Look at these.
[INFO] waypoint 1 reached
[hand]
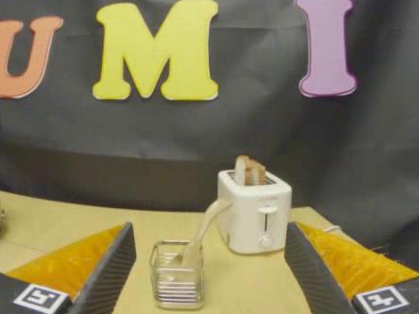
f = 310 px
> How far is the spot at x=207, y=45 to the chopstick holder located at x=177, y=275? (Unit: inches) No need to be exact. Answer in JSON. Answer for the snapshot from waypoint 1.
{"answer_in": 25}
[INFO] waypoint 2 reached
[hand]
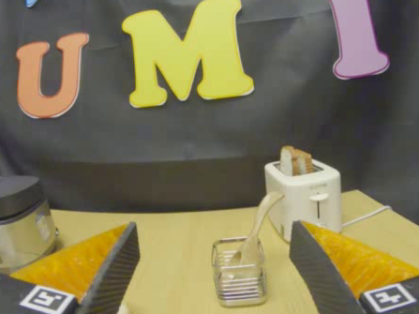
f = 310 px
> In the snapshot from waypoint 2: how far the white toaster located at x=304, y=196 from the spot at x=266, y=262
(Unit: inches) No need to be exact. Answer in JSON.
{"answer_in": 6}
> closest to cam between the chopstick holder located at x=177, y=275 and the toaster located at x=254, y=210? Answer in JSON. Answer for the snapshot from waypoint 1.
{"answer": "chopstick holder"}
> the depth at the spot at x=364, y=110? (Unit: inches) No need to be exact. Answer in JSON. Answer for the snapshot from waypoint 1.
{"answer_in": 29}
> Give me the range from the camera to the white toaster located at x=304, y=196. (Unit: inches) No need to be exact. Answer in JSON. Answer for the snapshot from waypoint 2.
{"answer_in": 22}
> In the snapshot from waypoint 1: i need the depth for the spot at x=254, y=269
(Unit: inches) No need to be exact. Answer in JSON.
{"answer_in": 21}
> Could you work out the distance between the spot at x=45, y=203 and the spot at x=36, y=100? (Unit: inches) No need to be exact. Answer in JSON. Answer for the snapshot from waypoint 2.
{"answer_in": 21}
